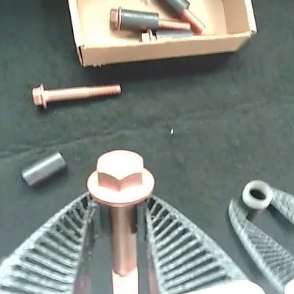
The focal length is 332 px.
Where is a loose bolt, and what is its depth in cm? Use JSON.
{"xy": [76, 93], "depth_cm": 29.0}
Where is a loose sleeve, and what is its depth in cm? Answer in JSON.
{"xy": [43, 168], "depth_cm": 27.2}
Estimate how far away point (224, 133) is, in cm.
31.7
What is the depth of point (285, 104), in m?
0.332
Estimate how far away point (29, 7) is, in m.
0.303
